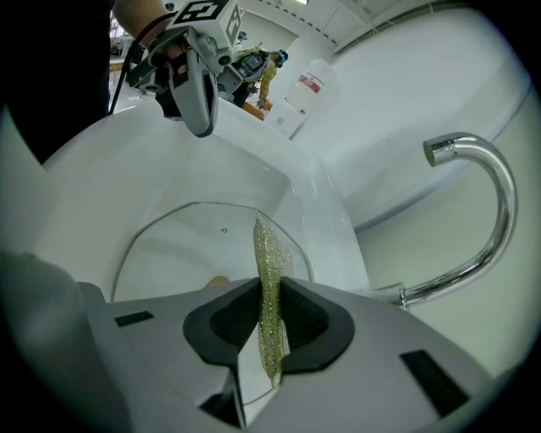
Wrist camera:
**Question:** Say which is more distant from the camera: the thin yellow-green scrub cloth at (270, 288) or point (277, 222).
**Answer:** That's point (277, 222).

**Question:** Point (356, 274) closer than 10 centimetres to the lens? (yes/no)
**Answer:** No.

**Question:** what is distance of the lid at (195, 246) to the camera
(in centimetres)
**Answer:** Roughly 23.2 centimetres.

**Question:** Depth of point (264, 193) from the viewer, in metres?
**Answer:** About 0.342 metres.

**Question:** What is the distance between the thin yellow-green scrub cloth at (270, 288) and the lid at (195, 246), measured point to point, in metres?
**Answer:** About 0.202 metres.

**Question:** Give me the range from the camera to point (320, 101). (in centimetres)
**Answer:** Looks like 85.2 centimetres.

